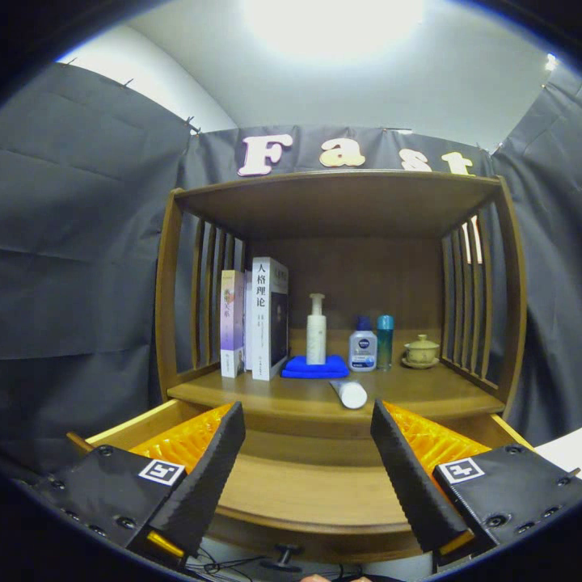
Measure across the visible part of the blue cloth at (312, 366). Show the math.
Physical size ≈ 12.2 cm
Edges: (285, 366), (346, 366)
Size in the image = 346 − 285 = 61 px
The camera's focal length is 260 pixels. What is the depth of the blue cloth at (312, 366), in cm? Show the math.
Depth = focal length × physical size ÷ size in the image = 260 × 12.2 ÷ 61 = 52.0 cm
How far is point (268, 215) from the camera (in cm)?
50.0
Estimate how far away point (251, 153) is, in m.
1.153
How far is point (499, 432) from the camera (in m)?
0.250
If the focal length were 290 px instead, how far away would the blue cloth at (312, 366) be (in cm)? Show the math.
Depth = focal length × physical size ÷ size in the image = 290 × 12.2 ÷ 61 = 58.0 cm
